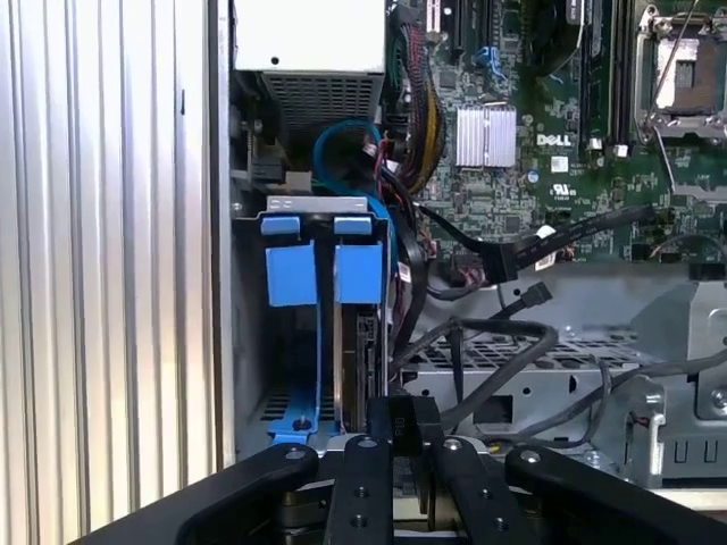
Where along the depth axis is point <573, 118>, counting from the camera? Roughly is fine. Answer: 0.33 meters
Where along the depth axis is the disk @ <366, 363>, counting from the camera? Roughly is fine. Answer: 0.21 meters
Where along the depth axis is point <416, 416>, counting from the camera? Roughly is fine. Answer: 0.15 meters
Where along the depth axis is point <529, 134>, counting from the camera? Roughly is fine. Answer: 0.33 meters
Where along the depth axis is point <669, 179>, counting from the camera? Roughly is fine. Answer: 0.31 meters
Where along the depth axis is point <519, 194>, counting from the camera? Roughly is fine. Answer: 0.34 meters
